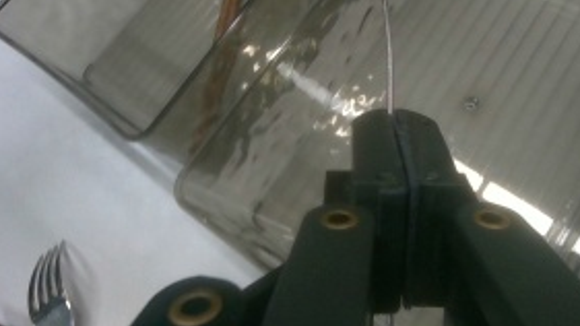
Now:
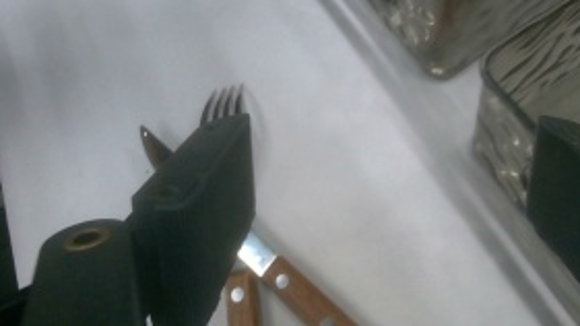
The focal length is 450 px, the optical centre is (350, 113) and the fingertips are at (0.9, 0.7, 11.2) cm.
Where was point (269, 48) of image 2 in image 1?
[77, 200]
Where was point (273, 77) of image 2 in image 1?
[87, 224]
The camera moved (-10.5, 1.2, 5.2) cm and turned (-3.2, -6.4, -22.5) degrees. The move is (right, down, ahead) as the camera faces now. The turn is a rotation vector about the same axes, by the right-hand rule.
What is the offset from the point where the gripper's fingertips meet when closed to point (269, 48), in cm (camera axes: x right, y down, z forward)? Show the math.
Match in image 1: (77, 200)
Lens distortion: small
Without the rotation = (77, 200) rotated by (3.2, 6.4, 22.5) degrees = (135, 76)
Shift in x = 135 − 269 = -134 px
Pixels from centre = 135 − 350 = -215 px
Depth = (focal length × move right − pixels from centre × move ahead) ÷ shift = (450 × (-10.5) − (-215) × 5.2) ÷ (-134) = (-4725 − (-1118)) ÷ (-134) = -3607 ÷ (-134) = 26.9 cm
Right of the camera = (x − centre x) × depth ÷ focal length = (269 − 350) × 26.9 ÷ 450 = -4.8 cm
Down from the camera = (y − centre y) × depth ÷ focal length = (48 − 113) × 26.9 ÷ 450 = -3.9 cm
Offset = (right, down, depth) − fingertips = (-4.8, -3.9, 26.9) − (0.9, 0.7, 11.2) = (-5.7, -4.6, 15.7) cm
Would the fingertips close on that exact spot? no
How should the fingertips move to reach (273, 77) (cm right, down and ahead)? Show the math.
Match in image 1: (87, 224)
Lens distortion: small
Without the rotation = (87, 224) rotated by (3.2, 6.4, 22.5) degrees = (135, 100)
Shift in x = 135 − 273 = -138 px
Pixels from centre = 135 − 350 = -215 px
Depth = (focal length × move right − pixels from centre × move ahead) ÷ shift = (450 × (-10.5) − (-215) × 5.2) ÷ (-138) = (-4725 − (-1118)) ÷ (-138) = -3607 ÷ (-138) = 26.1 cm
Right of the camera = (x − centre x) × depth ÷ focal length = (273 − 350) × 26.1 ÷ 450 = -4.5 cm
Down from the camera = (y − centre y) × depth ÷ focal length = (77 − 113) × 26.1 ÷ 450 = -2.1 cm
Offset = (right, down, depth) − fingertips = (-4.5, -2.1, 26.1) − (0.9, 0.7, 11.2) = (-5.4, -2.8, 14.9) cm
Would the fingertips close on that exact spot? no
